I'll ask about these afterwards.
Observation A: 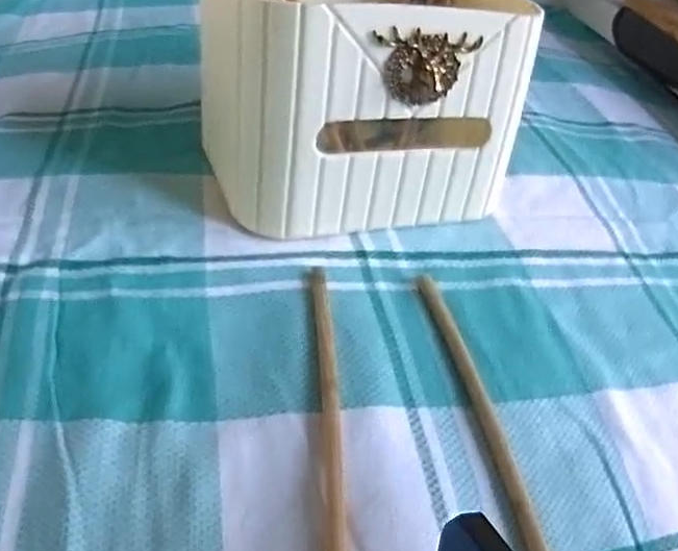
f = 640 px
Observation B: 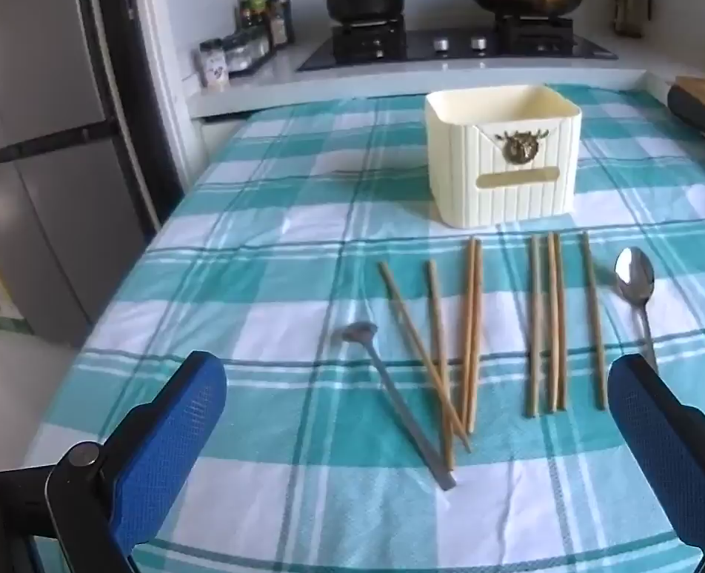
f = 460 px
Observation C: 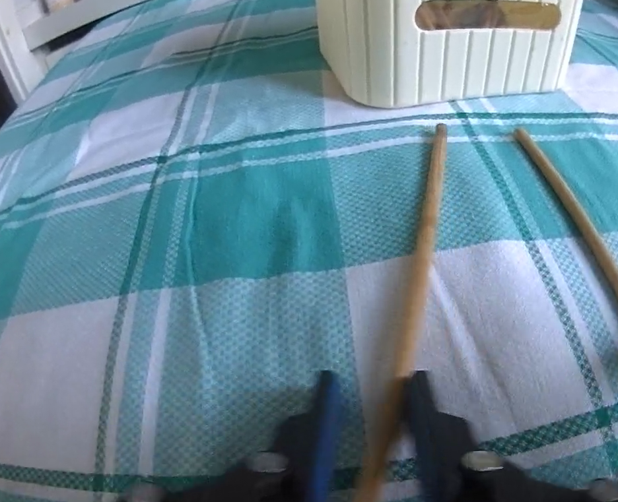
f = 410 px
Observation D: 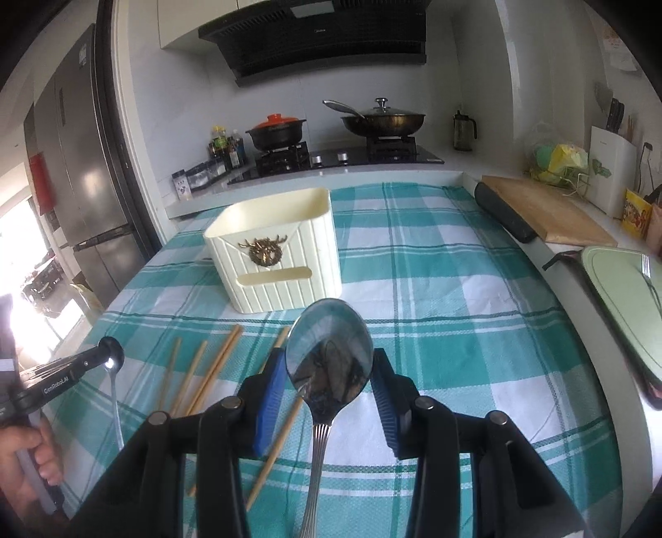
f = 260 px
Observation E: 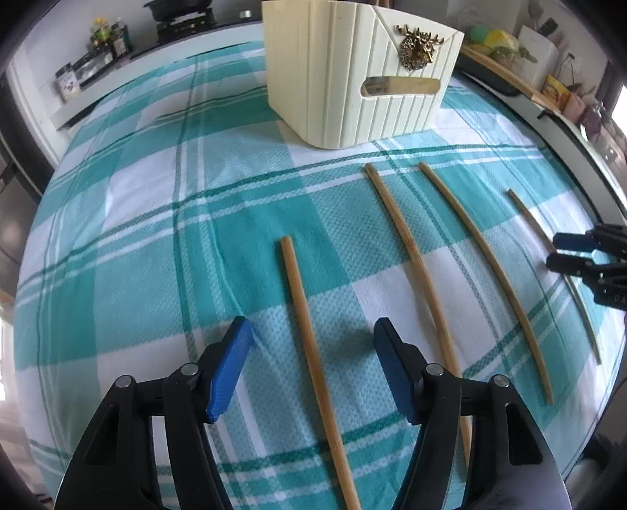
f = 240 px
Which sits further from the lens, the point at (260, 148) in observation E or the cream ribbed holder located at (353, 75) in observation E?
The point at (260, 148) in observation E

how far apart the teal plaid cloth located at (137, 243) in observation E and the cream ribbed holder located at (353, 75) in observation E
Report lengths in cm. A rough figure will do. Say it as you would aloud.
Nineteen centimetres

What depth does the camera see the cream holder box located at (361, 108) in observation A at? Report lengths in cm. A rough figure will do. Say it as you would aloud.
Twenty-nine centimetres

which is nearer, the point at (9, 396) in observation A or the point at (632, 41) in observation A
The point at (9, 396) in observation A

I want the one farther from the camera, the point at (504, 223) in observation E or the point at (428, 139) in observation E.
The point at (428, 139) in observation E

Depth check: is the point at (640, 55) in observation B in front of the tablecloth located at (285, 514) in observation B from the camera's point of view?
No

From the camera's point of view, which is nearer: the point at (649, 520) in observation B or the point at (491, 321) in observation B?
The point at (649, 520) in observation B

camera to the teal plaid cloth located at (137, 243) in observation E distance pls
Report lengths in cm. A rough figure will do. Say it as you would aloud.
Fourteen centimetres

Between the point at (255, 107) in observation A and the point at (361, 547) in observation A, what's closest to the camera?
The point at (361, 547) in observation A

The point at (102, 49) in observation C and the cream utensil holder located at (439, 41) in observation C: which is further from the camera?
The point at (102, 49) in observation C

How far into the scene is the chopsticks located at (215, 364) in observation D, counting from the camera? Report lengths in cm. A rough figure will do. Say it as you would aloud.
Twenty-seven centimetres

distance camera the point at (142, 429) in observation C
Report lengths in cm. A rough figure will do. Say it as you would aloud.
Twelve centimetres

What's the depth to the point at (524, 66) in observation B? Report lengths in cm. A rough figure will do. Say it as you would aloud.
Eighty centimetres

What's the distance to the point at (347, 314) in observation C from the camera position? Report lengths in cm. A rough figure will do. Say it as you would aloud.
Fourteen centimetres

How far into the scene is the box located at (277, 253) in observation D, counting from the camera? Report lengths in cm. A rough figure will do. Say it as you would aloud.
Twenty-eight centimetres

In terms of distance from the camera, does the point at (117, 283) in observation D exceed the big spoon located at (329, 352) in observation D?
Yes

